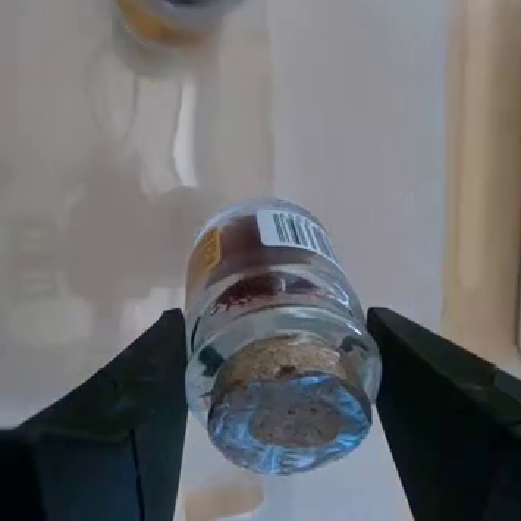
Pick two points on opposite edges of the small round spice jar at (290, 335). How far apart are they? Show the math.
True size ≈ 3.3 cm
Endpoints: (189, 337), (368, 334)
Size in the image = sqrt((368 - 189)^2 + (337 - 334)^2) = 179 px
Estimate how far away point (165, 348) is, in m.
0.083
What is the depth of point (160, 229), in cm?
17.6
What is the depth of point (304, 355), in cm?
7.7
